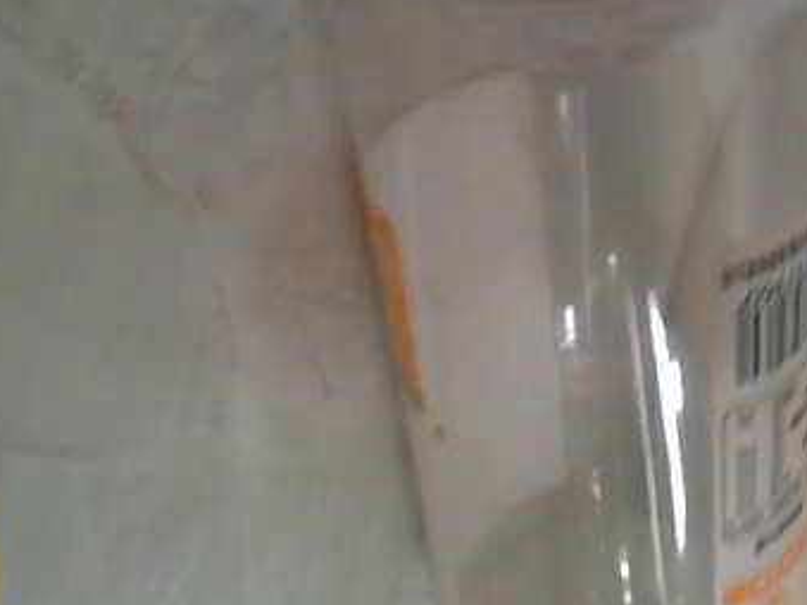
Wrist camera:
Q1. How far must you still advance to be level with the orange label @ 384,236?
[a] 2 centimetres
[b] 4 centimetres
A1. b

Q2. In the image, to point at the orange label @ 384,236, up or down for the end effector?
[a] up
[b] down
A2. a

